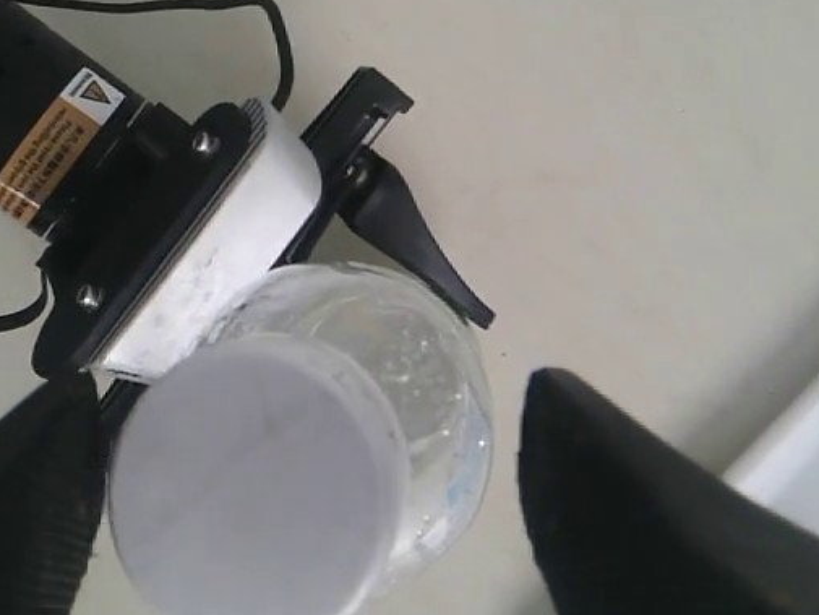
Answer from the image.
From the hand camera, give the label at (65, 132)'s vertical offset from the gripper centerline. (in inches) 0.4 inches up.
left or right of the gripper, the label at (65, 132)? Left.
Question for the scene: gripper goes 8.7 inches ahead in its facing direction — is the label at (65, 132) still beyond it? No.
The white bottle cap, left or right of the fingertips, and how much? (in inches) 0.3 inches left.
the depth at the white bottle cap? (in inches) 4.1 inches.
